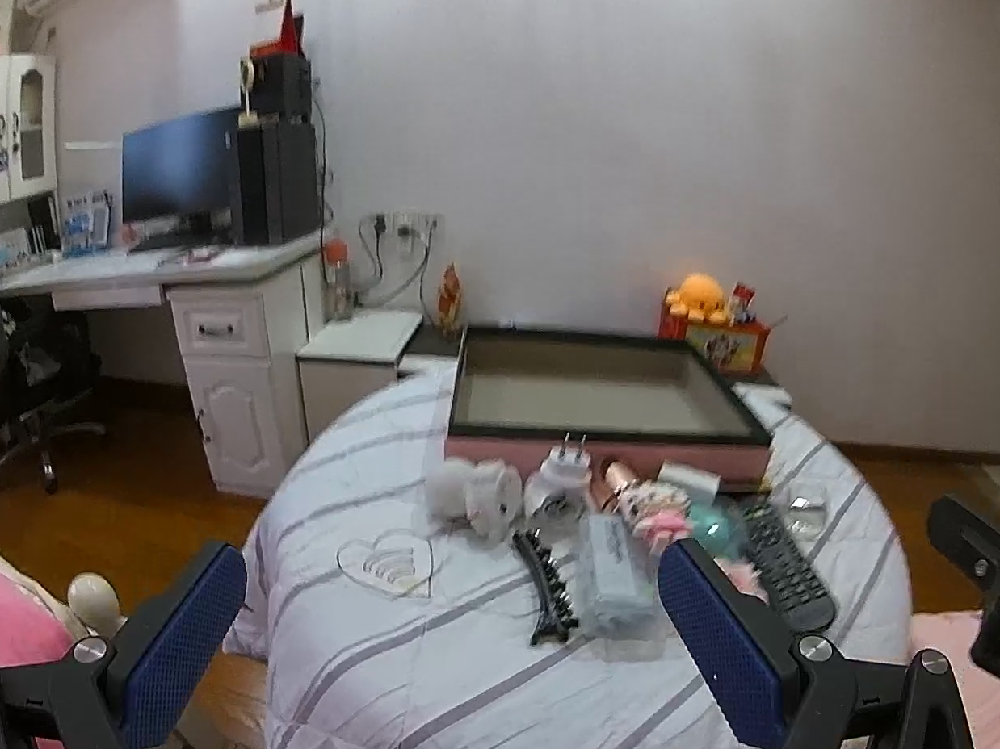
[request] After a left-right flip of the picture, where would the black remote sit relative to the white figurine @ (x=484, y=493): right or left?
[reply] left
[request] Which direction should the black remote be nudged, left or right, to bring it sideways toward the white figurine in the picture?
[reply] left
